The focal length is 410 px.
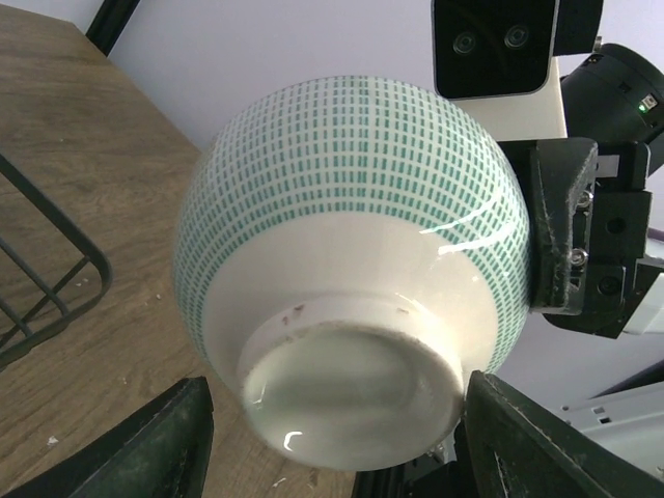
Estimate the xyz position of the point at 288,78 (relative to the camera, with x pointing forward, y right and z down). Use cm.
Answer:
(62.5, -7.3, -26.9)

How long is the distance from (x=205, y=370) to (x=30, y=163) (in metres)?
0.26

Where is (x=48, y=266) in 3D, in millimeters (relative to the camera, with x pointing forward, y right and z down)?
(323, -231, 11)

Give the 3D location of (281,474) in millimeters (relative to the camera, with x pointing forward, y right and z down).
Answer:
(347, -47, 191)

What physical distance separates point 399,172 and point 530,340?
2.265ft

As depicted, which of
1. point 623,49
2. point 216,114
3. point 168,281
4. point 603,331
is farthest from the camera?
point 216,114

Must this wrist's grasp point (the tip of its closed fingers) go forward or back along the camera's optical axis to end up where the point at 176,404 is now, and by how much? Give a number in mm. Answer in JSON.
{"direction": "back", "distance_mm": 17}

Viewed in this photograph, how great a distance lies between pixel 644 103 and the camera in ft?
0.67

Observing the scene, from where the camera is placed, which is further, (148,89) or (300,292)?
(148,89)

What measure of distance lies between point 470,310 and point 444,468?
397mm

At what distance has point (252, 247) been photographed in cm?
8.4

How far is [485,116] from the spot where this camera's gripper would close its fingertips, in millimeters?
127

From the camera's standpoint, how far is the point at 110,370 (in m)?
0.30

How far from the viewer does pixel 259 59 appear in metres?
0.63

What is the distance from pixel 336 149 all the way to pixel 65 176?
41.8 centimetres

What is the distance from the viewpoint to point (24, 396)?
0.25m

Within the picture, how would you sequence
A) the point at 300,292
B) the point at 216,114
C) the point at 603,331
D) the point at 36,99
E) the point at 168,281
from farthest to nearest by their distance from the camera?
1. the point at 216,114
2. the point at 36,99
3. the point at 168,281
4. the point at 603,331
5. the point at 300,292

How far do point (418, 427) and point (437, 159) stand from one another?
2.29 inches

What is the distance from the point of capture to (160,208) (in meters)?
0.47

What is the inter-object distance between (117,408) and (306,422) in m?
0.26

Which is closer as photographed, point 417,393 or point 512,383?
point 417,393

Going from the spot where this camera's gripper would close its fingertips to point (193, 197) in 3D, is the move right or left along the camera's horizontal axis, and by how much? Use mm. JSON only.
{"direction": "left", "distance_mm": 35}

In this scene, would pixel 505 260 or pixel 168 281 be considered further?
pixel 168 281

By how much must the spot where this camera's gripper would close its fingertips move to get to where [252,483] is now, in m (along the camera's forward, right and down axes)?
(0.227, -0.067, 0.150)

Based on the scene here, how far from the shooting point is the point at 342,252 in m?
0.08

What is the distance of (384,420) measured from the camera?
0.09 metres

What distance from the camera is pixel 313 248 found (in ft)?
0.26
